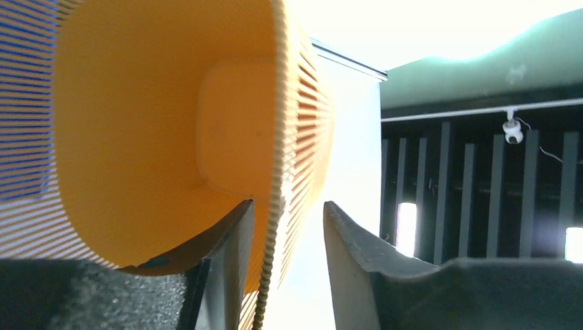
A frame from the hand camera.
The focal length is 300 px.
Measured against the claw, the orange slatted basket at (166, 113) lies left.
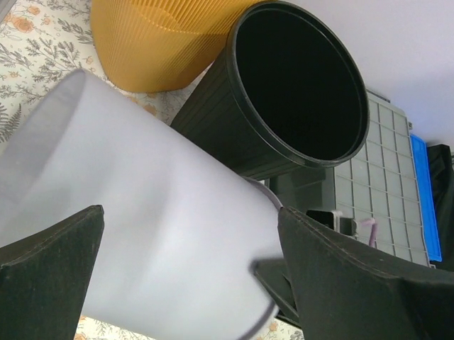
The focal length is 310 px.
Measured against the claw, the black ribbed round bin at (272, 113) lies right.
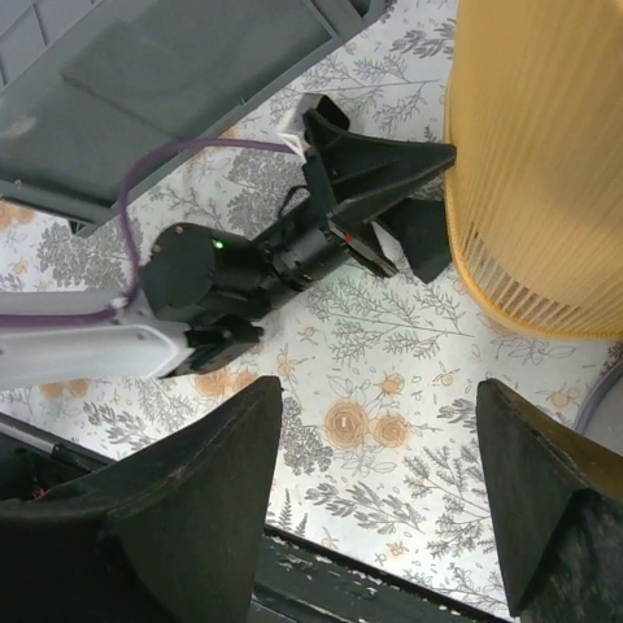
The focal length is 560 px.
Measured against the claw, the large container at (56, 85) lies left.
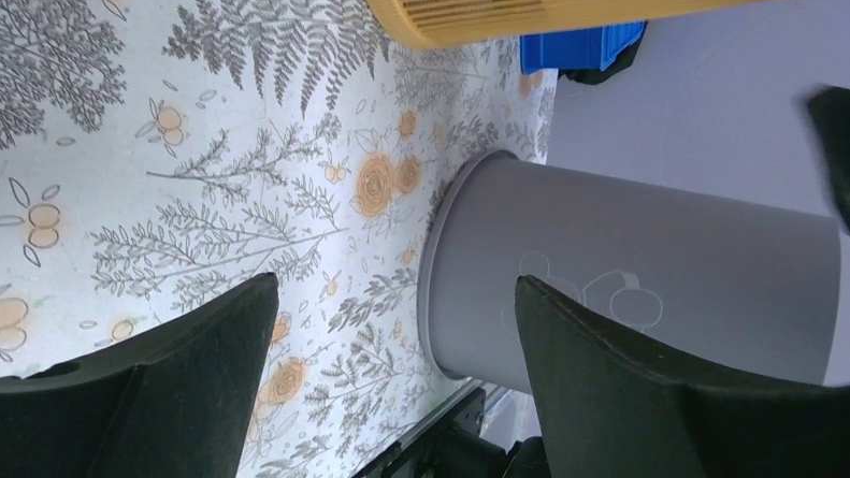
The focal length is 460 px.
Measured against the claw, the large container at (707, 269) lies right.
